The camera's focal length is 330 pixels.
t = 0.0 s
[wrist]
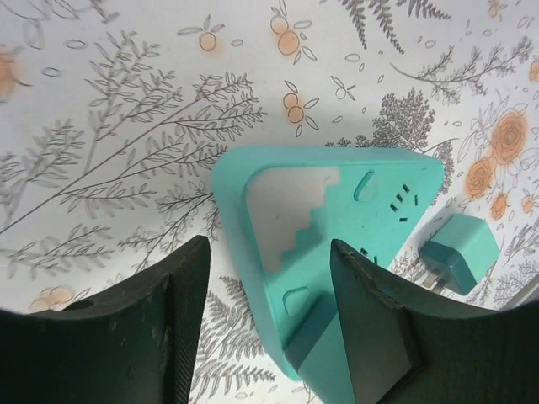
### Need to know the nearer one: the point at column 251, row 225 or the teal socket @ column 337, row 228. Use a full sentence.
Of the point at column 251, row 225 and the teal socket @ column 337, row 228, the shallower in depth is the point at column 251, row 225.

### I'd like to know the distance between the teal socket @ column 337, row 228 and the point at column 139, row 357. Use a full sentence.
Taking depth into account, the teal socket @ column 337, row 228 and the point at column 139, row 357 are 11.1 cm apart.

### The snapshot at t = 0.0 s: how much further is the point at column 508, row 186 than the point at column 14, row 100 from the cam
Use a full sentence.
From the camera, the point at column 508, row 186 is more distant than the point at column 14, row 100 by 13.2 cm.

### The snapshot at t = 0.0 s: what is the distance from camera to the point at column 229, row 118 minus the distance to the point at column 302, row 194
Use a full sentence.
From the viewpoint, the point at column 229, row 118 is farther than the point at column 302, row 194 by approximately 2.7 cm.

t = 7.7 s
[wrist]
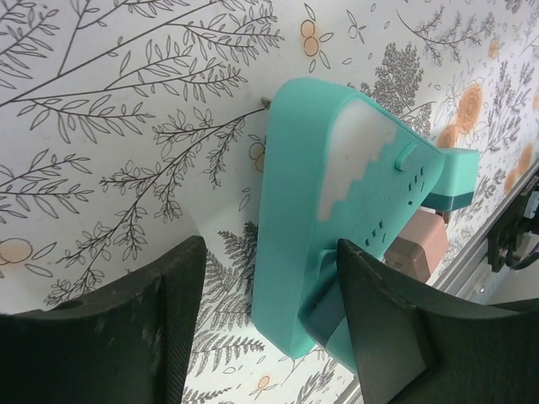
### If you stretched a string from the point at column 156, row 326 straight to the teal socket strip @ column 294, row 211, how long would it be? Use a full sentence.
A string stretched from the point at column 156, row 326 to the teal socket strip @ column 294, row 211 would measure 6.1 cm.

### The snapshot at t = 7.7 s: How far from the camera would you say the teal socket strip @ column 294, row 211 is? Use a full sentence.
From the lens, the teal socket strip @ column 294, row 211 is about 12.4 cm away.

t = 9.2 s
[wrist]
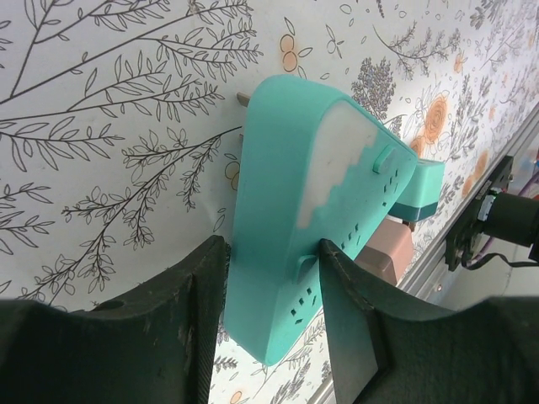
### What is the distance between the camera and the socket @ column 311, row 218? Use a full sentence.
The distance from the camera to the socket @ column 311, row 218 comes out to 12.3 cm.

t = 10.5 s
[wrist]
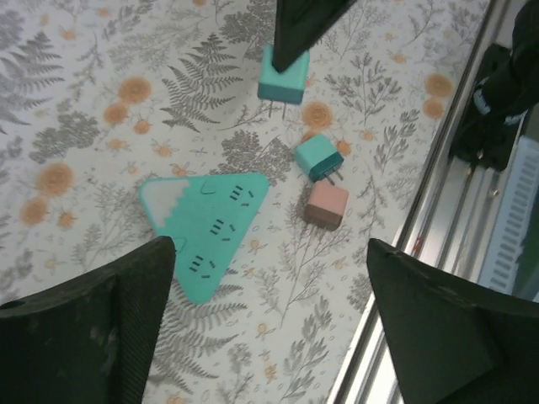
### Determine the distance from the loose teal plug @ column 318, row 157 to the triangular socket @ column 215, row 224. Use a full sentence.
Going straight from the loose teal plug @ column 318, row 157 to the triangular socket @ column 215, row 224 covers 13.9 cm.

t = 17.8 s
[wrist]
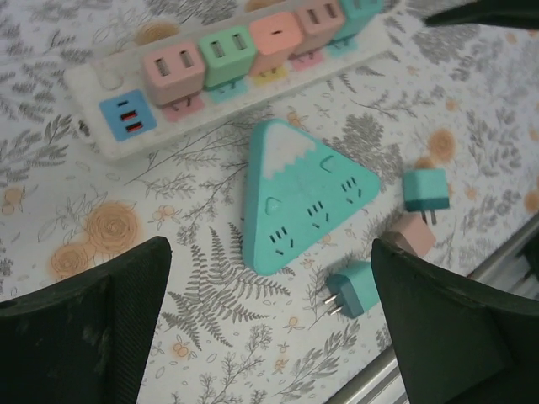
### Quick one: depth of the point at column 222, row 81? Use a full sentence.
The camera is separated from the point at column 222, row 81 by 26.6 cm.

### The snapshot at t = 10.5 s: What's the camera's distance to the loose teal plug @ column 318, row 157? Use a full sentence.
The depth of the loose teal plug @ column 318, row 157 is 37.9 cm.

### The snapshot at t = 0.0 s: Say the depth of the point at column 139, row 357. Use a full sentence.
Judging by eye, the point at column 139, row 357 is 7.3 cm from the camera.

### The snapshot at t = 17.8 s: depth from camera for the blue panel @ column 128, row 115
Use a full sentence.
Measured from the camera, the blue panel @ column 128, row 115 is 26.0 cm away.

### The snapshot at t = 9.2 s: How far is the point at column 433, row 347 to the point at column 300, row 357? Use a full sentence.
A straight line from the point at column 433, row 347 to the point at column 300, row 357 would be 22.0 cm long.

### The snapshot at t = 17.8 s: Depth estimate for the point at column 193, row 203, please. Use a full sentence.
The point at column 193, row 203 sits 30.1 cm from the camera.

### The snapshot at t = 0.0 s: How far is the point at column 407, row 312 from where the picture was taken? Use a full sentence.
The camera sees the point at column 407, row 312 at a depth of 6.5 cm.

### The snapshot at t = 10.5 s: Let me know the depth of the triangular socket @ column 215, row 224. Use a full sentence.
The distance between the lens and the triangular socket @ column 215, row 224 is 33.8 cm.

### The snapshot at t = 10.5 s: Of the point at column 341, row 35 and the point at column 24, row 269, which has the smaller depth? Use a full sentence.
Weighing the point at column 341, row 35 against the point at column 24, row 269 for camera distance, the nearer is the point at column 24, row 269.

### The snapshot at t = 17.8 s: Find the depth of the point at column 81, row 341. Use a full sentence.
The distance from the camera to the point at column 81, row 341 comes out to 8.2 cm.

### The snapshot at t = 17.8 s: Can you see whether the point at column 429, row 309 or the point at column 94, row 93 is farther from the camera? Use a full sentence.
Depth comparison of the point at column 429, row 309 and the point at column 94, row 93: the farther is the point at column 94, row 93.

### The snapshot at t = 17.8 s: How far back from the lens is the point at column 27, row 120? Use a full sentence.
Looking through the camera, the point at column 27, row 120 is about 26.6 cm away.

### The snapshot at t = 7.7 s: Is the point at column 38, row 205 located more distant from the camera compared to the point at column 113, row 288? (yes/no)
Yes

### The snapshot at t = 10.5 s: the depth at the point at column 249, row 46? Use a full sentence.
Relative to the camera, the point at column 249, row 46 sits at a depth of 45.7 cm.

